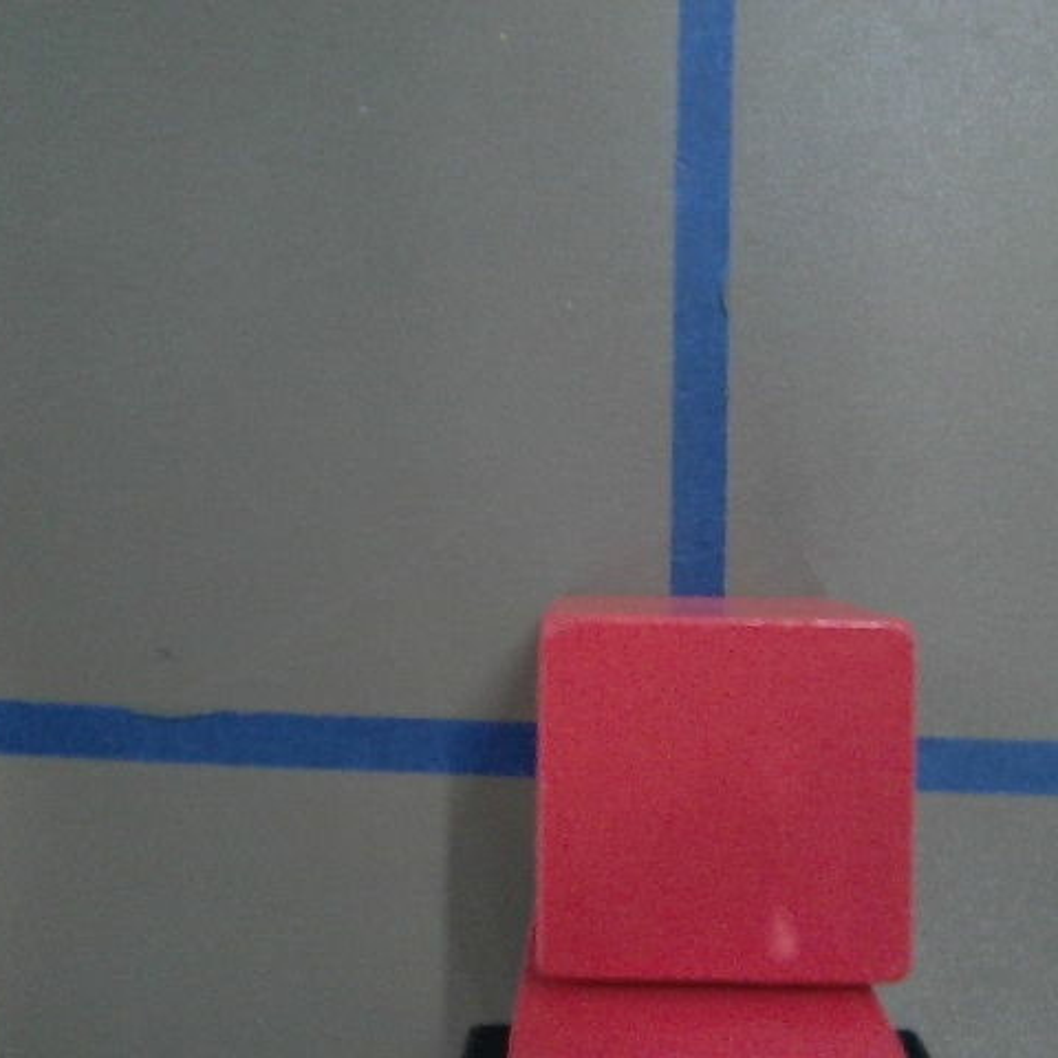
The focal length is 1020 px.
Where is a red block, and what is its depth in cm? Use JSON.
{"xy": [695, 1021], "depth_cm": 13.9}
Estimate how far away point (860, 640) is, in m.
0.139
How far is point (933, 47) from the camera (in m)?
0.186
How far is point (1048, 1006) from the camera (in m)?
0.187
